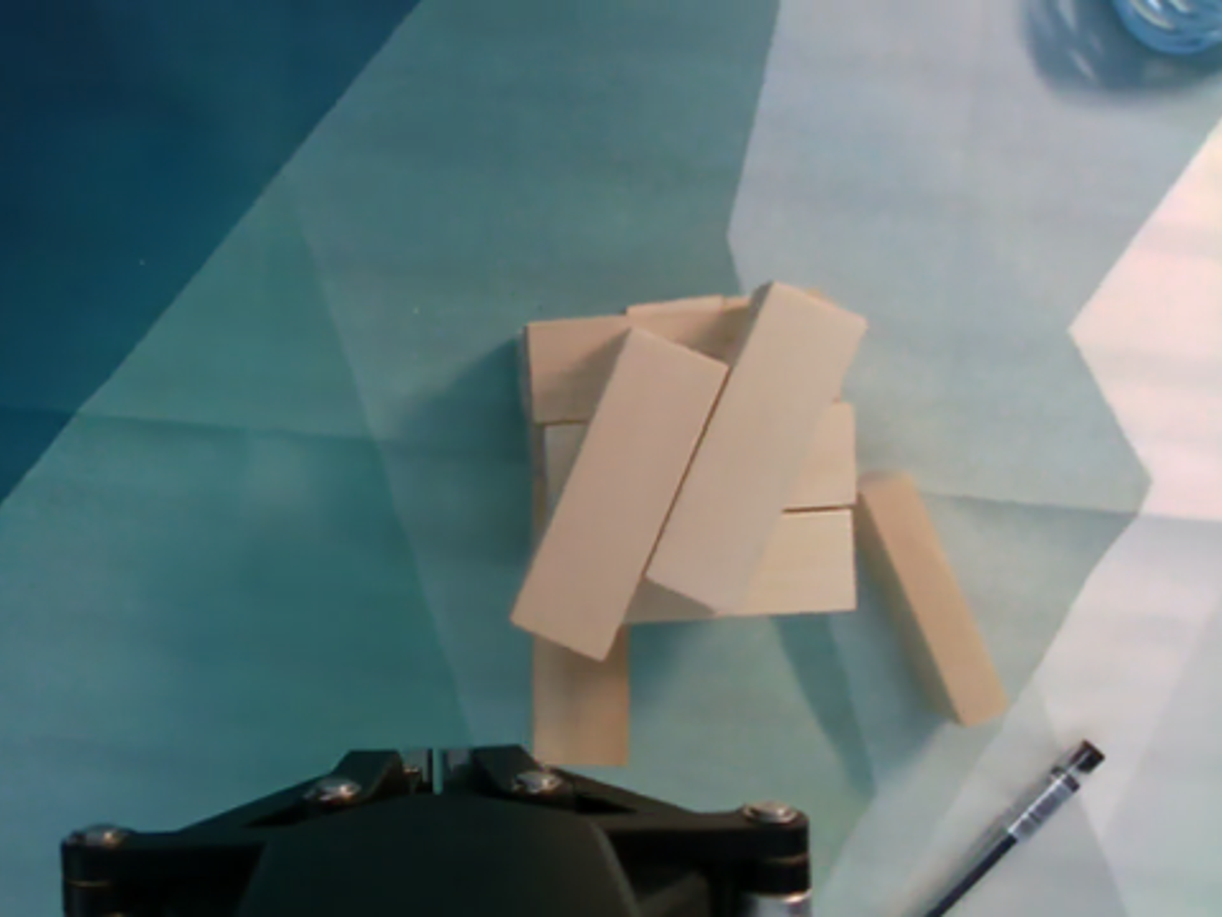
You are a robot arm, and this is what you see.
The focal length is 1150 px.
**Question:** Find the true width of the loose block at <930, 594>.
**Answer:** 0.8 in

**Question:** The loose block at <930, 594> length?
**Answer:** 3.1 in

